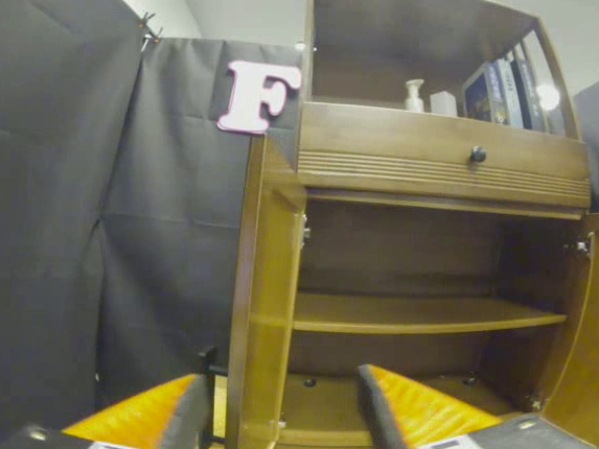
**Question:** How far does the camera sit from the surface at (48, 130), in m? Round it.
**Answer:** 0.66 m

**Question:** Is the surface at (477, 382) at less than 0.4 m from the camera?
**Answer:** no

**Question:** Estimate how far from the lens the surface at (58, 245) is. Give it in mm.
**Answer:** 699 mm

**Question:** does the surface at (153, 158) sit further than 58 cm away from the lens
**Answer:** yes

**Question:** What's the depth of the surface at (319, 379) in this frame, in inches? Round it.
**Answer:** 31 in

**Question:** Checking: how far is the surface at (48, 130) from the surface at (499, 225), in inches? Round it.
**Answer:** 51 in

